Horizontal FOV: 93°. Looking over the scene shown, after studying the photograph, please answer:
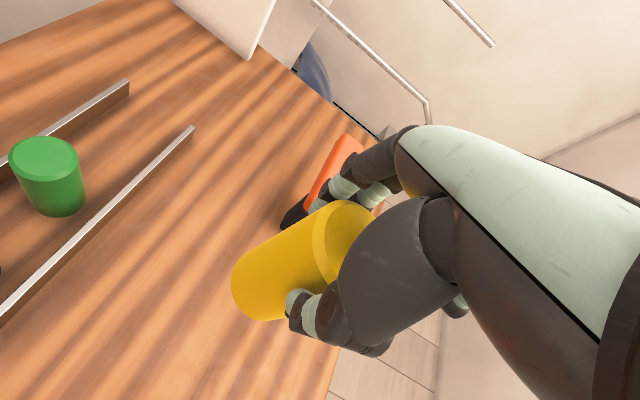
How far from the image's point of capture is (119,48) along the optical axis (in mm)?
540

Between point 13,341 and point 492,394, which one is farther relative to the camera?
point 492,394

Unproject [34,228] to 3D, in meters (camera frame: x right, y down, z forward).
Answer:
(-0.357, 0.036, 0.379)

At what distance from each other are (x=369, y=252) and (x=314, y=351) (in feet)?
1.56

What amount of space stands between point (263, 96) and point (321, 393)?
58.1 centimetres

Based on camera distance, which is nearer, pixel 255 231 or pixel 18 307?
pixel 18 307

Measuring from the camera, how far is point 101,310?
38.0 centimetres

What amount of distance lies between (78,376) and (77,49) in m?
0.49

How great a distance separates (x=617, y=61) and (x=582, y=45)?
0.575 feet

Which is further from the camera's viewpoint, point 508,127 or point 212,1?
point 508,127

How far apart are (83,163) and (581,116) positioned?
2.12 metres

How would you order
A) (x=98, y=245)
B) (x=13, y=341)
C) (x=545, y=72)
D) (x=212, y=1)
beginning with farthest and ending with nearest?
(x=545, y=72) → (x=212, y=1) → (x=98, y=245) → (x=13, y=341)

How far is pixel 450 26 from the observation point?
4.983ft

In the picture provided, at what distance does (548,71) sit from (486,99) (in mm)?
292

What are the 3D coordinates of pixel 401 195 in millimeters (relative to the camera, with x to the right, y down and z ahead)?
(545, -30, 2030)

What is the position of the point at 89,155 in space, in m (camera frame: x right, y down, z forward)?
(-0.338, -0.065, 0.445)

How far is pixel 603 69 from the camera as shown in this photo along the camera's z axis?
1430 millimetres

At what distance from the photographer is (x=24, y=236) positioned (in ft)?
1.22

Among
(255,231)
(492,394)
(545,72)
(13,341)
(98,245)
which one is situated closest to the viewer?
(13,341)

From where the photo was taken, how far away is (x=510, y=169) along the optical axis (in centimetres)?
6.7

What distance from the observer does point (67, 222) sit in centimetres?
39.9

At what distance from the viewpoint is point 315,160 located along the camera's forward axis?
26.51 inches

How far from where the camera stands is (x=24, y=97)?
43.3 cm
